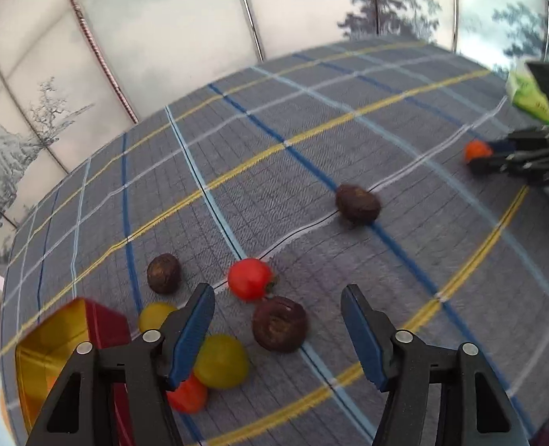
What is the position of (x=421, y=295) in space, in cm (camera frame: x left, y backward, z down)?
(-10.6, -14.8, 5.2)

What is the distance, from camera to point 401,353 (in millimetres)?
64

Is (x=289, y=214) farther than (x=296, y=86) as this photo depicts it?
No

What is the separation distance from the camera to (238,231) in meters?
0.214

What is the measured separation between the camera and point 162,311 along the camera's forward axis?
152 millimetres

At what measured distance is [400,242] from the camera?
0.175 m

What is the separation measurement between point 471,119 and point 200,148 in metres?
0.390

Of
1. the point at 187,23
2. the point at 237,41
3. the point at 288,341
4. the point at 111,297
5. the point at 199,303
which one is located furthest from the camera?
the point at 237,41

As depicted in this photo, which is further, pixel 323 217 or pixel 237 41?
pixel 237 41

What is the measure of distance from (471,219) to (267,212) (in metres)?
0.191

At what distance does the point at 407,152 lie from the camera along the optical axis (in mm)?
229

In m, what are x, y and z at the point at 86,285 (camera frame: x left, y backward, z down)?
(0.220, -0.216, 0.073)

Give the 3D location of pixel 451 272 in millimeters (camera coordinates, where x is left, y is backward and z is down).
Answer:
(-137, -150, 38)

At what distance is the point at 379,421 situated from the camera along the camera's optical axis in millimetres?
106

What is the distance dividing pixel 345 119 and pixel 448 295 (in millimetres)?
234

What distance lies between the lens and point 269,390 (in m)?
0.135

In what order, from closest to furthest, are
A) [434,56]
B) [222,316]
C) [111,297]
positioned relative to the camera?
1. [222,316]
2. [111,297]
3. [434,56]

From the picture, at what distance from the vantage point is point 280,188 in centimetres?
23.3

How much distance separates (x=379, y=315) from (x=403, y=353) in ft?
0.070

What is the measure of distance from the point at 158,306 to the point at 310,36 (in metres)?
0.953

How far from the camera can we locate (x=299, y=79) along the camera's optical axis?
376mm

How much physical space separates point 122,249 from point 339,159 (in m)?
0.255

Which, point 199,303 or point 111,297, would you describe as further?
point 111,297
